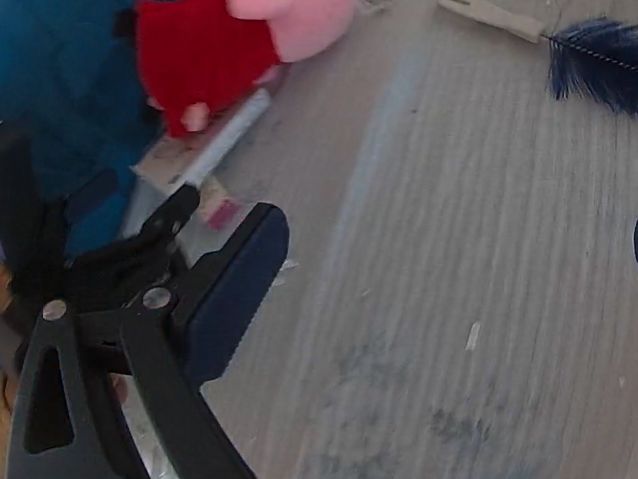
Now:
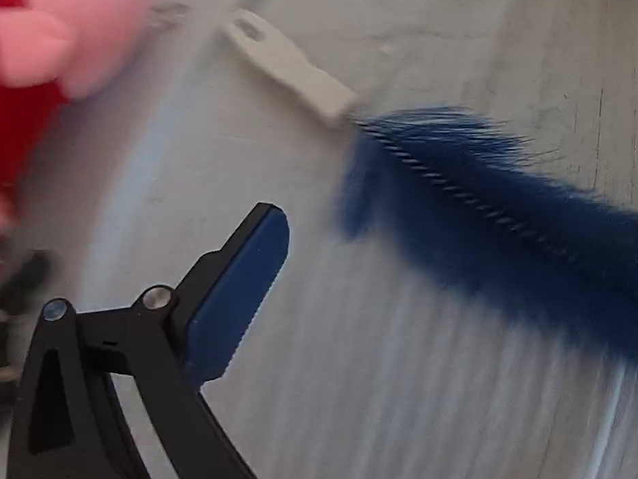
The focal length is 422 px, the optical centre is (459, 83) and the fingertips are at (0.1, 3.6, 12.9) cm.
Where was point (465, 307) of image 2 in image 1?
[631, 120]
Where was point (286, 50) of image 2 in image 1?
[490, 8]
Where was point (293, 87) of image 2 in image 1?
[504, 26]
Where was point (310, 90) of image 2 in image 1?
[516, 26]
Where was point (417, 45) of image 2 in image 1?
out of view
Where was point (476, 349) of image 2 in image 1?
out of view
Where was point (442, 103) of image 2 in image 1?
[594, 18]
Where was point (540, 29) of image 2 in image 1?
out of view
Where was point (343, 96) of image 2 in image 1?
[538, 25]
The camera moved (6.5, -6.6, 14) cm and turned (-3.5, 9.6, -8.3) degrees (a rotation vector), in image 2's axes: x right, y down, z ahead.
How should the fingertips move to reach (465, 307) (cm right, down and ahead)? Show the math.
Match in image 1: (631, 120)
Lens distortion: too large to triangulate
Depth ≈ 15.2 cm
Right of the camera ≈ 0.2 cm
Down from the camera ≈ 8.9 cm
Offset = (right, down, depth) − fingertips = (0.2, 8.9, 15.2) − (0.1, 3.6, 12.9) = (0.1, 5.3, 2.3) cm
If I closed now, would that point be between the fingertips? no
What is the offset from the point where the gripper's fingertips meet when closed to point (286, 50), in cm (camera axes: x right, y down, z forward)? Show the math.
Match in image 1: (490, 8)
Lens distortion: too large to triangulate
Depth ≈ 20.1 cm
Right of the camera ≈ -8.8 cm
Down from the camera ≈ -1.7 cm
Offset = (right, down, depth) − fingertips = (-8.8, -1.7, 20.1) − (0.1, 3.6, 12.9) = (-8.9, -5.3, 7.2) cm
If I closed now, would that point be between the fingertips? no
